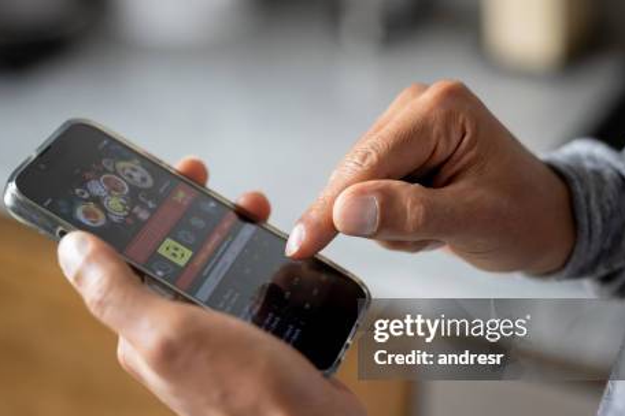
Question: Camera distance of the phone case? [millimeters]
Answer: 572mm

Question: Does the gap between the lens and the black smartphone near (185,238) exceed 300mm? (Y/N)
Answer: Y

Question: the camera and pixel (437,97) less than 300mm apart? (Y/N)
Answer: N

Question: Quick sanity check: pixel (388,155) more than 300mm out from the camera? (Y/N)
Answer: Y

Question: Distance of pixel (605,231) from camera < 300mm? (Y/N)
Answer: N

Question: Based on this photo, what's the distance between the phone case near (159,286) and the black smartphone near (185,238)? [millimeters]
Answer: 30mm

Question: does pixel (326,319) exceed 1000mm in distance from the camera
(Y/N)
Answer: N

